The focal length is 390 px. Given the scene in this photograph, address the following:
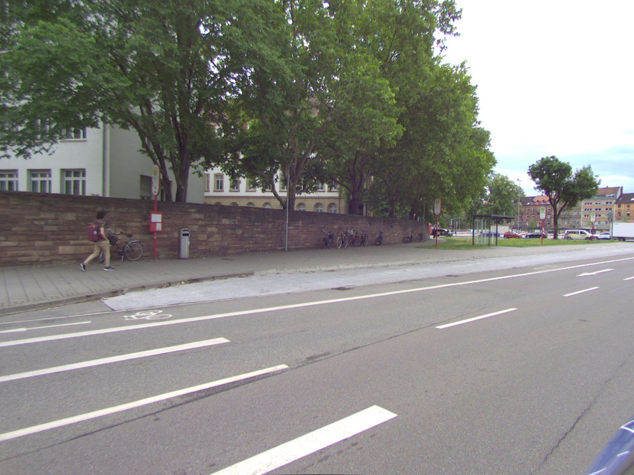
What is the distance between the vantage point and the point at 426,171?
2747 centimetres

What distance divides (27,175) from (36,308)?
1961 cm

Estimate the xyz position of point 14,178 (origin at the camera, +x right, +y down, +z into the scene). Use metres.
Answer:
(-17.85, -3.37, 23.20)

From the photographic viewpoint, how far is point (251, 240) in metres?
19.6

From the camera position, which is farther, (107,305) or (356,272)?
(356,272)

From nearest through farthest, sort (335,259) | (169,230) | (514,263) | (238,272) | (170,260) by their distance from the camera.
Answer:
(238,272)
(170,260)
(169,230)
(335,259)
(514,263)

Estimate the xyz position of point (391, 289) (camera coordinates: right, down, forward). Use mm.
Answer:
(2070, 1409, 10944)

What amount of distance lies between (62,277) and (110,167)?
12.9m

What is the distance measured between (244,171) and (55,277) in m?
13.8

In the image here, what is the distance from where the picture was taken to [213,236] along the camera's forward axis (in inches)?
696

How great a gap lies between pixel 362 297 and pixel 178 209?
994 centimetres

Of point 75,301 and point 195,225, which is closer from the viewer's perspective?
point 75,301

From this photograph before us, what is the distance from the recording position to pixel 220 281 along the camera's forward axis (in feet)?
38.4

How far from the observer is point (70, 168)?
2209 centimetres

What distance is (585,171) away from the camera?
165 ft

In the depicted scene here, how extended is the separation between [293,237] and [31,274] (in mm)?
13112

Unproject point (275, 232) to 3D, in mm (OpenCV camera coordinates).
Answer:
(-2207, -222, 20790)

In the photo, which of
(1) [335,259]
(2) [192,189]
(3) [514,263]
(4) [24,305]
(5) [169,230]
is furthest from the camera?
(2) [192,189]

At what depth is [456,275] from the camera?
1505cm

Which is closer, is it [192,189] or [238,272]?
[238,272]

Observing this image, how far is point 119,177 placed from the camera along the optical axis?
73.3ft

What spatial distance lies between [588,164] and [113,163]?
181 ft

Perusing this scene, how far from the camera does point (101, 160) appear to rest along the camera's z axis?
70.6 ft
